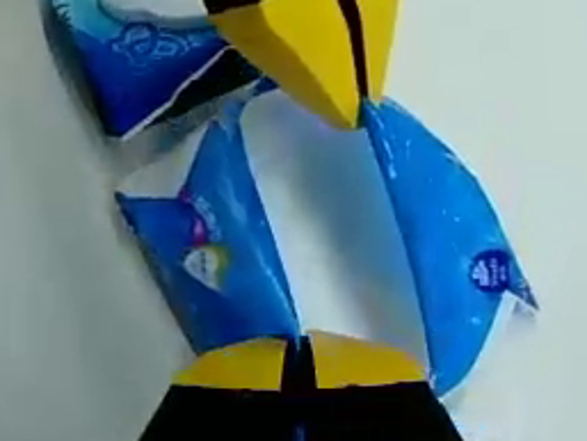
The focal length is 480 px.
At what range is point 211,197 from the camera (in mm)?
144

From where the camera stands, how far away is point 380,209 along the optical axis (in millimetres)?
198

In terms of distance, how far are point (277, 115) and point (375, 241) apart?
0.069 metres

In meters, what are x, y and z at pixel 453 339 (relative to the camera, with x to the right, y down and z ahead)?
(0.045, 0.035, 0.130)

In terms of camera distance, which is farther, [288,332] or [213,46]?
[213,46]

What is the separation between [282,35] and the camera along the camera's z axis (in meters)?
0.100

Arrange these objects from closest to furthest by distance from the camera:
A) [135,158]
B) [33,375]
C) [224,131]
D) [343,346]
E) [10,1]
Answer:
[343,346] < [224,131] < [33,375] < [135,158] < [10,1]

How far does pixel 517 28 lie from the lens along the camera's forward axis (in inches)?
9.43

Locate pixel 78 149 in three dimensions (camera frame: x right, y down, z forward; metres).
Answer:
(-0.099, -0.029, 0.204)

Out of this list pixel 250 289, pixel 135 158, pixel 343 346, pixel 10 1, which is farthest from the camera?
pixel 10 1

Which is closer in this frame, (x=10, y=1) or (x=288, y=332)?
(x=288, y=332)

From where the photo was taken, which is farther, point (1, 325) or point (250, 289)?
point (1, 325)

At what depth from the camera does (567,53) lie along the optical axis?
23.6 centimetres

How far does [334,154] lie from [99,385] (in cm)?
13.9

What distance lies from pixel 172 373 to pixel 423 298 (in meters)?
0.103

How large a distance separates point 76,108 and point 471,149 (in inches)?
7.46

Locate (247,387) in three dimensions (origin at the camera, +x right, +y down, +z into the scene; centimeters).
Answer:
(-0.9, 3.3, 9.0)

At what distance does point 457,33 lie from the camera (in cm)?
23.5

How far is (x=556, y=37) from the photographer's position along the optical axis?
0.785ft

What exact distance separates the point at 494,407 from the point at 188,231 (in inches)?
5.61

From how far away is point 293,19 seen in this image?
0.100m

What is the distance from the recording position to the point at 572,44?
23.9cm
